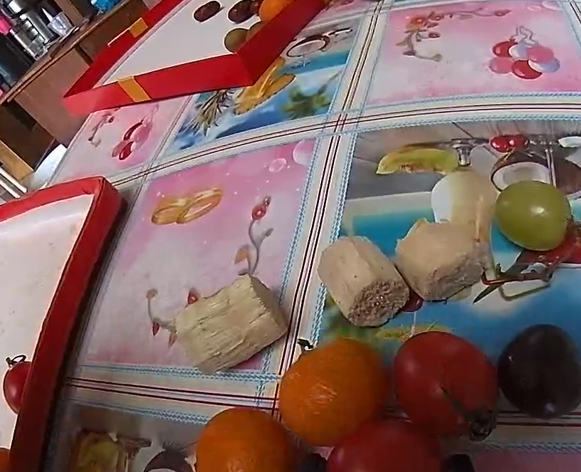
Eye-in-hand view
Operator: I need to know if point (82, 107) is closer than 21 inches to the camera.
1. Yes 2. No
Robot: 1. Yes
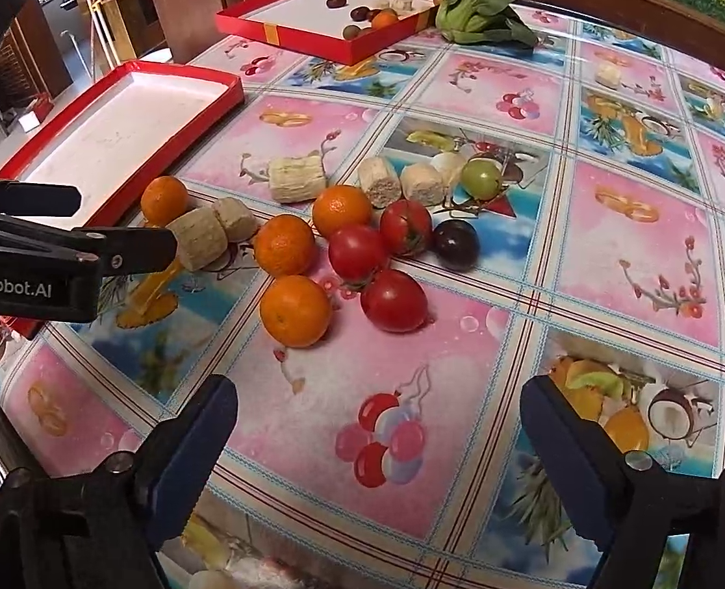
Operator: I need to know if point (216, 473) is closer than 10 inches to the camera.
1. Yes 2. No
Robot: 1. Yes
